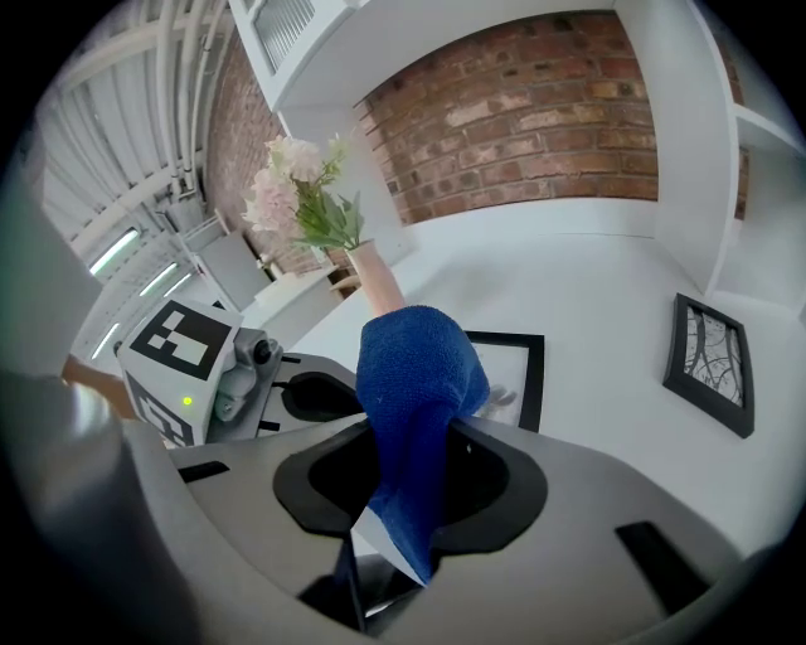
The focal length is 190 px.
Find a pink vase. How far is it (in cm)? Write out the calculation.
Location: (382, 290)
Endpoints: (362, 284), (391, 271)
Span in the image = sqrt((391 - 362)**2 + (284 - 271)**2) = 32 px
Real span ~ 4.8 cm
Distance = focal length * real span / span in the image = 190 * 4.8 / 32 = 28.5 cm
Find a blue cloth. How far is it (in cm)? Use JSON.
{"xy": [421, 374], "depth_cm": 8.9}
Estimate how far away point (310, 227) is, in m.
0.214
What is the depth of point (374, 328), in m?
0.110
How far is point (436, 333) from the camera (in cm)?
10.3
